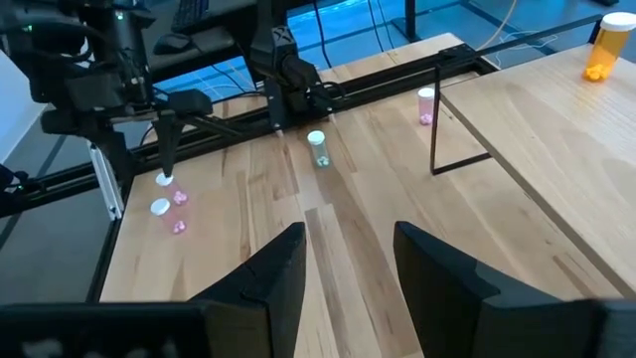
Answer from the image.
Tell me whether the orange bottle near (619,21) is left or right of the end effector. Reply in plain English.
Going by the photo, right.
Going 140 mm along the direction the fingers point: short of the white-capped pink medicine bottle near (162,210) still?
yes
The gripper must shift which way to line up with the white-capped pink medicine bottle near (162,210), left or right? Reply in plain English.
Left for the white-capped pink medicine bottle near (162,210).
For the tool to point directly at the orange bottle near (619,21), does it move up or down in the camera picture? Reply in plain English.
Go up.
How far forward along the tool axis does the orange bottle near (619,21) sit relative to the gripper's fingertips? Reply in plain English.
240 mm along the approach axis.
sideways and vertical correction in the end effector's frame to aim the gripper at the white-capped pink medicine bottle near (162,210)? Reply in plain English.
Shift 248 mm left and 149 mm down.
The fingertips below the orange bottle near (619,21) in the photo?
Yes.
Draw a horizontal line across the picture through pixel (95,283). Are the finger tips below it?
No.
